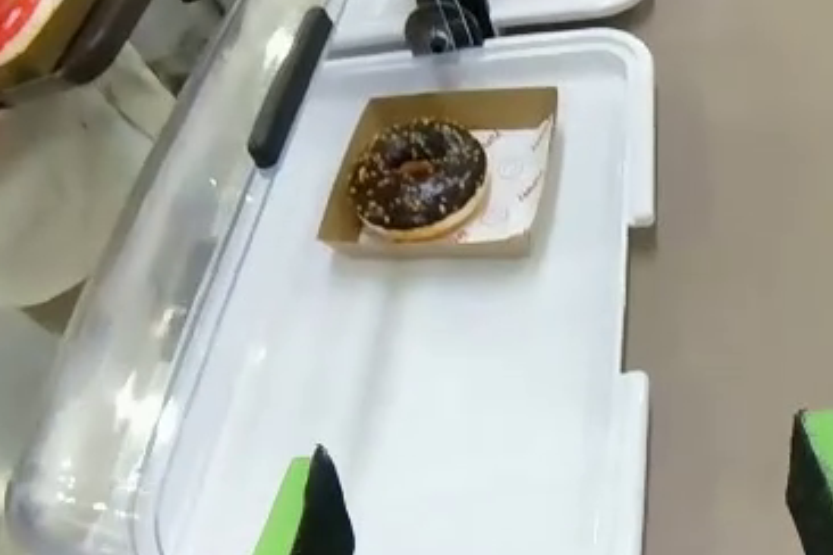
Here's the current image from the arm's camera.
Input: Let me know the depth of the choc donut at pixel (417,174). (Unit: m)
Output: The camera is 0.533 m from the choc donut at pixel (417,174).
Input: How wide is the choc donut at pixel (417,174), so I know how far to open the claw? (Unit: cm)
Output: Best guess: 9.1 cm.
